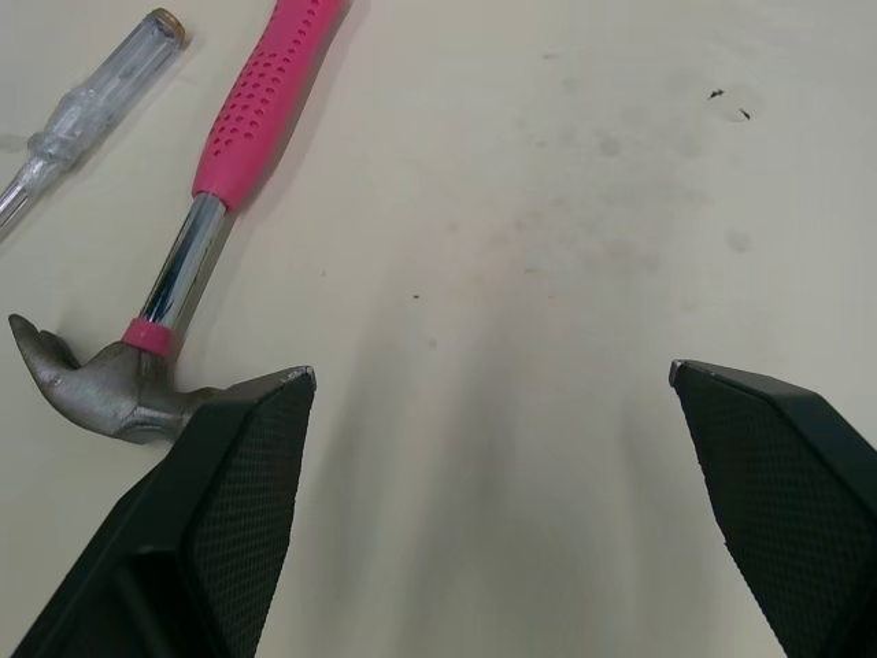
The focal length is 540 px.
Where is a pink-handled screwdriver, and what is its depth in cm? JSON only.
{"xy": [244, 136], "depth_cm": 17.1}
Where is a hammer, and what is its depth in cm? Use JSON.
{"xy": [119, 396], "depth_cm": 14.1}
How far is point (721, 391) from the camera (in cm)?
8.6
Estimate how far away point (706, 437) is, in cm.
9.1
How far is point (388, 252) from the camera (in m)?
0.167
